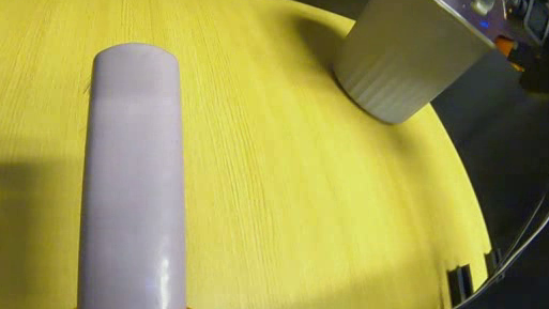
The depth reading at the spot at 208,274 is 290 mm.
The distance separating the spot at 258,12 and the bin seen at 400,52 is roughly 292 mm.
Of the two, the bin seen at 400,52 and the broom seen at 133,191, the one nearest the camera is the broom.
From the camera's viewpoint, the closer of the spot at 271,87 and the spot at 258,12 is the spot at 271,87.
